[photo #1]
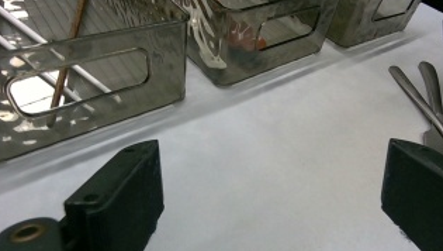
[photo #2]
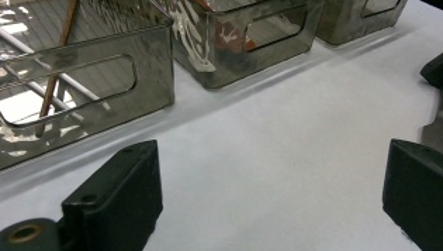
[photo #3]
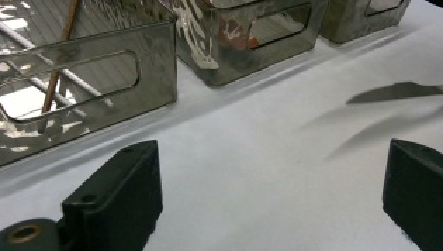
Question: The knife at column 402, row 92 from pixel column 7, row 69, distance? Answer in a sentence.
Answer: The 3D distance between the knife at column 402, row 92 and pixel column 7, row 69 comes to 33.5 centimetres.

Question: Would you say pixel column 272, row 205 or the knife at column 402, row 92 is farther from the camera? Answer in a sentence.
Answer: Out of pixel column 272, row 205 and the knife at column 402, row 92, the one further from the camera is the knife at column 402, row 92.

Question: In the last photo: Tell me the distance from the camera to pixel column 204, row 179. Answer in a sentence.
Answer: From where the picture was taken, pixel column 204, row 179 is about 21.6 centimetres away.

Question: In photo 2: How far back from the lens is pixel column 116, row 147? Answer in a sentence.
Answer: The photo places pixel column 116, row 147 at a depth of 23.6 centimetres.

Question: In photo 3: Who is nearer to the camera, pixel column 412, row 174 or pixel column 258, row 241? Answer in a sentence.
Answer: Pixel column 412, row 174 and pixel column 258, row 241 differ in depth, and the closer of them is pixel column 412, row 174.

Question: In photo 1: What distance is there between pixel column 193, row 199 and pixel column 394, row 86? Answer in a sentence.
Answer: Measured in 3D, the distance from pixel column 193, row 199 to pixel column 394, row 86 is 25.8 centimetres.

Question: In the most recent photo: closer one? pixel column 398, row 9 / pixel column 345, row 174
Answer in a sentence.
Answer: Weighing pixel column 398, row 9 against pixel column 345, row 174 for camera distance, the nearer is pixel column 345, row 174.

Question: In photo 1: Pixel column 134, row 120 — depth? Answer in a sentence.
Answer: The distance between the lens and pixel column 134, row 120 is 25.0 centimetres.

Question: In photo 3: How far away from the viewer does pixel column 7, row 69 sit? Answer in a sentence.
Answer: Pixel column 7, row 69 sits 17.7 centimetres from the camera.

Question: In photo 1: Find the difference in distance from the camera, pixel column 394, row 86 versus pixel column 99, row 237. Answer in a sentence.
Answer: The depth offset of pixel column 394, row 86 relative to pixel column 99, row 237 is 25.7 centimetres.

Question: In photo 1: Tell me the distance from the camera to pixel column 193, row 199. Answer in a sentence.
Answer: The z-distance from the camera to pixel column 193, row 199 is 20.5 centimetres.

